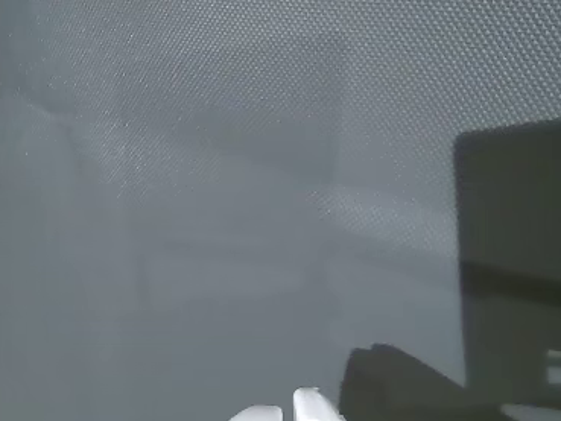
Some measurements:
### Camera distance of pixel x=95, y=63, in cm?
15

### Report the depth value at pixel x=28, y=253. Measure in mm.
202

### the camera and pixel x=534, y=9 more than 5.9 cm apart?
yes

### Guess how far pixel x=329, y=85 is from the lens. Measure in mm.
112

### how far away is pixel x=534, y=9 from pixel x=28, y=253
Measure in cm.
19

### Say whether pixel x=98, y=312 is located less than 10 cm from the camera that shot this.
no

